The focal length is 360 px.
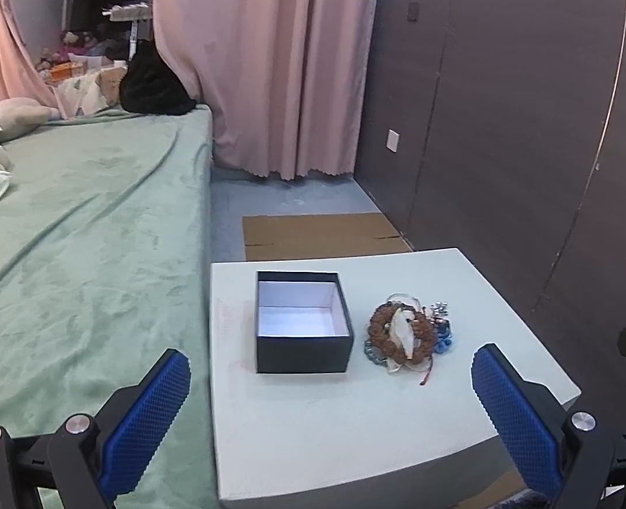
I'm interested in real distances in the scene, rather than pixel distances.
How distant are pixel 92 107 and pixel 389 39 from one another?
1.555m

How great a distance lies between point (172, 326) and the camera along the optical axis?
1.425ft

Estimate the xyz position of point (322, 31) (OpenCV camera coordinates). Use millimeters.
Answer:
(35, -1094, 1507)

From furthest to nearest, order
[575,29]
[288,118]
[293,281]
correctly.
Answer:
[288,118] → [575,29] → [293,281]

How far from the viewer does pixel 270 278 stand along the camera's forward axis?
45.3 cm

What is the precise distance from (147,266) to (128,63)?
1.561m

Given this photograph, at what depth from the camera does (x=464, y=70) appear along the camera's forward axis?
1.018 m

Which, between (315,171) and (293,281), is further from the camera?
(315,171)

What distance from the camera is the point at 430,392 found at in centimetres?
37.7

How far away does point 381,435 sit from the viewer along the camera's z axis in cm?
32.7

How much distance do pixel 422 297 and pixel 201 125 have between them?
113.0cm

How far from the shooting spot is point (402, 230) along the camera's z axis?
156.9 centimetres

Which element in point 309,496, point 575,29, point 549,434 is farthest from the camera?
point 575,29

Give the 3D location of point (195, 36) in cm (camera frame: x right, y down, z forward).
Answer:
(-55.5, -99.9, 136.4)

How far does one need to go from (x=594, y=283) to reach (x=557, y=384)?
431 millimetres

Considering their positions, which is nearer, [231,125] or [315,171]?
[231,125]

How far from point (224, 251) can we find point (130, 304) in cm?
94.7

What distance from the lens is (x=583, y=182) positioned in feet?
2.115

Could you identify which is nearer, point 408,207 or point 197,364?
point 197,364

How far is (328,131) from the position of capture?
1830mm

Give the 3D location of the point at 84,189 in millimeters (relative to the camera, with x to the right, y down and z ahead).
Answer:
(-575, -157, 752)

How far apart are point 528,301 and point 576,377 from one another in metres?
0.263

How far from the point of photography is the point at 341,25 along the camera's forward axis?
1523mm
